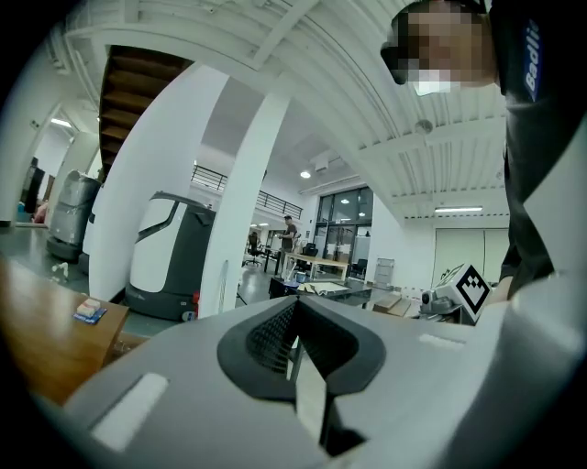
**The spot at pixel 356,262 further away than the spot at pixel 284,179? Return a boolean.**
False

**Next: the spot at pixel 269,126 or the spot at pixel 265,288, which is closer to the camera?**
spot at pixel 269,126

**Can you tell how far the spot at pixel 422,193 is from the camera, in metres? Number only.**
2.52

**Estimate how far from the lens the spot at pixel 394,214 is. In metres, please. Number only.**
3.62

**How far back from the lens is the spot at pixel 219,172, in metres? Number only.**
5.83

